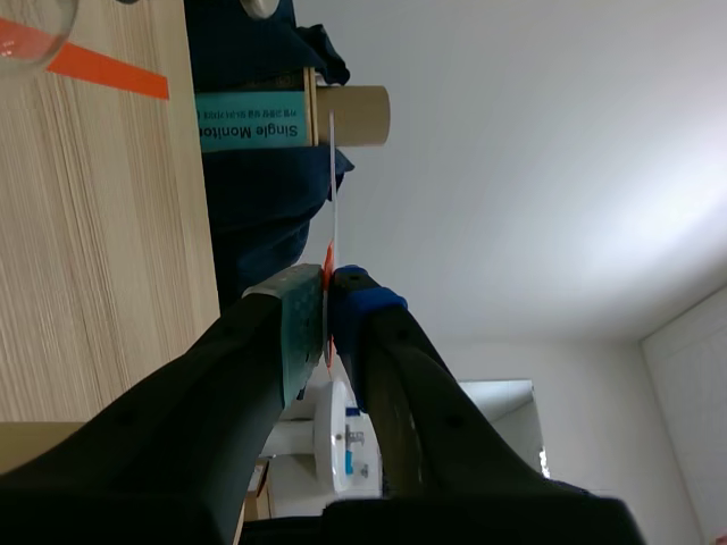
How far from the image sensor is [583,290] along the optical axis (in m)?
1.99

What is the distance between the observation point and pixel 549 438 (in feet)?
7.87

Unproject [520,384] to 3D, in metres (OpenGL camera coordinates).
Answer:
(0.858, -0.652, -2.528)

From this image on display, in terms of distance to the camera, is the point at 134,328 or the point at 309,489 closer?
the point at 134,328

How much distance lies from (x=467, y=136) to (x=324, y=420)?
1.53 metres

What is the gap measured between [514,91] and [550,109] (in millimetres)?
121

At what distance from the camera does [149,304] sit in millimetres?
353

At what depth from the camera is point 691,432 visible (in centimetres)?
217.6

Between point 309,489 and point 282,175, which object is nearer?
point 282,175

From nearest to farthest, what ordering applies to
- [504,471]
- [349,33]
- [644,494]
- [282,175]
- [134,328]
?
1. [504,471]
2. [134,328]
3. [282,175]
4. [349,33]
5. [644,494]

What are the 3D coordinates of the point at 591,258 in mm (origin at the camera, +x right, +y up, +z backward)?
(878, 47, -1757)

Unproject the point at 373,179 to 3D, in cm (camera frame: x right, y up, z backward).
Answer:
(0.8, 27.6, -136.0)

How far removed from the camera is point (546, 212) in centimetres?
150.2

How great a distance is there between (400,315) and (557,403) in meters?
2.69

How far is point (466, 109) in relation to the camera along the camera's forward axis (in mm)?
1127

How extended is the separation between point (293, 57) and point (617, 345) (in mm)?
2657

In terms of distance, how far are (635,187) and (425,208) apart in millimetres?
657

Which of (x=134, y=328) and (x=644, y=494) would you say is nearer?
(x=134, y=328)

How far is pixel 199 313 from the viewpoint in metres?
0.46

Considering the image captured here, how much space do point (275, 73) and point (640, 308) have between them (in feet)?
7.29

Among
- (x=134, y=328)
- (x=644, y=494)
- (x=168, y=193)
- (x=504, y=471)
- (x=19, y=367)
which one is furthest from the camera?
(x=644, y=494)

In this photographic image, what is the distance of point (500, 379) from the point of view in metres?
2.54

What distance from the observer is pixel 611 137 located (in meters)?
1.20
